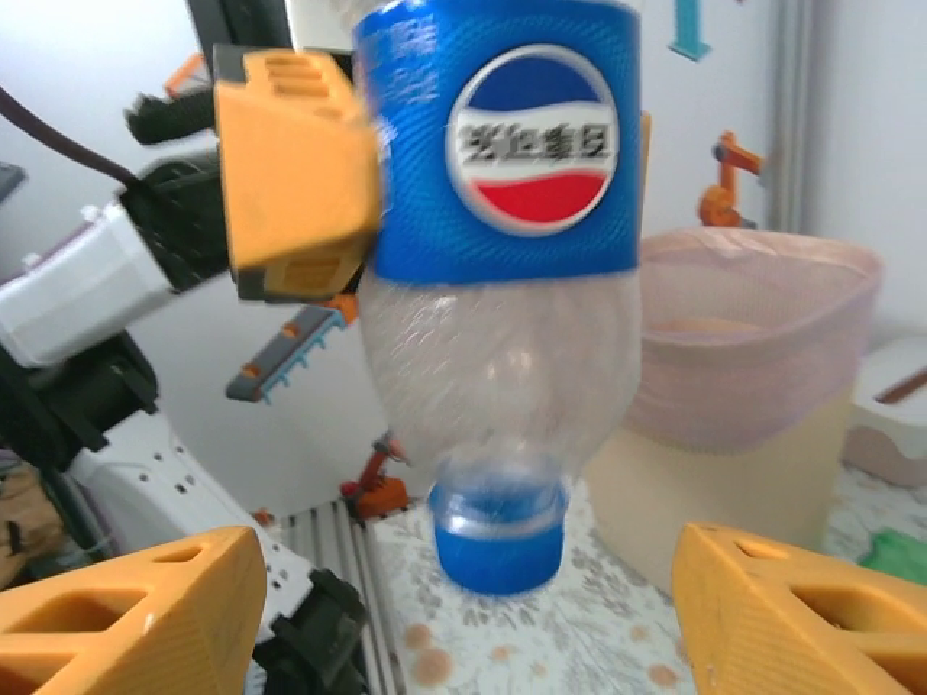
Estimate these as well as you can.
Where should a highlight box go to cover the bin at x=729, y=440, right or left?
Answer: right
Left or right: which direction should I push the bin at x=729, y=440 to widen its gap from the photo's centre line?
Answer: right
